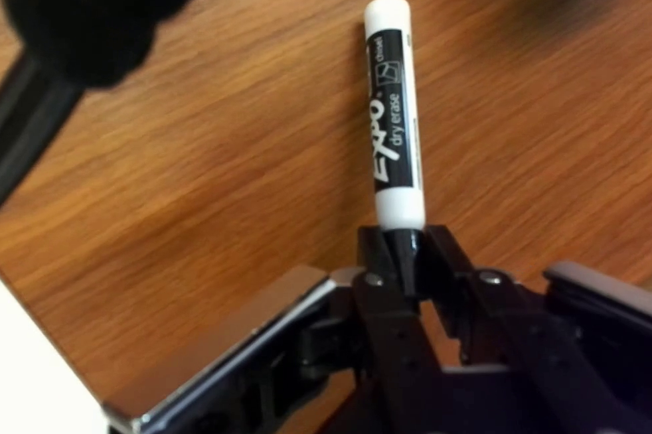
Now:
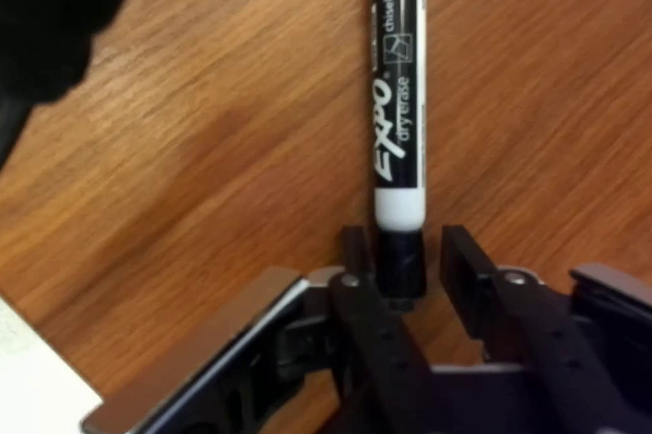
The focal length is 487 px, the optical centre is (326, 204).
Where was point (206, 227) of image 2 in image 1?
[187, 239]
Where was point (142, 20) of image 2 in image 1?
[158, 60]
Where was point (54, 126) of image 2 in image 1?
[70, 138]
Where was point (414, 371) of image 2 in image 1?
on the gripper
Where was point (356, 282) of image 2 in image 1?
on the gripper
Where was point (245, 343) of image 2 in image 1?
on the gripper
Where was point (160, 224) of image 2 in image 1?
[148, 232]
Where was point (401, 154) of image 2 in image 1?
moved
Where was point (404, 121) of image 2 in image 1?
moved
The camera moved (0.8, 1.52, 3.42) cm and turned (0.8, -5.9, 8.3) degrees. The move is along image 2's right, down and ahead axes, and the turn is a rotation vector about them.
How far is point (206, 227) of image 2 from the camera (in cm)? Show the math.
Match in image 1: (187, 239)
Lens distortion: small
Corrected for the turn = (187, 239) rotated by (-0.8, 5.9, -8.3) degrees = (246, 261)
Parallax in x = 246 - 206 = 40 px
Pixels from centre = 246 - 326 = -80 px
Depth = (focal length * move right - pixels from centre * move ahead) / parallax = (487 * 0.8 - (-80) * 3.42) / 40 = (389.6 - (-273.6)) / 40 = 663.2 / 40 = 16.6 cm
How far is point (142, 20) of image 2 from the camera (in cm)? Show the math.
Match in image 1: (158, 60)
Lens distortion: small
Corrected for the turn = (158, 60) rotated by (-0.8, 5.9, -8.3) degrees = (195, 93)
Parallax in y = 93 - 20 = 73 px
Pixels from centre = 93 - 204 = -111 px
Depth = (focal length * move down - pixels from centre * move ahead) / parallax = (487 * 1.52 - (-111) * 3.42) / 73 = (740.24 - (-379.62)) / 73 = 1119.86 / 73 = 15.3 cm
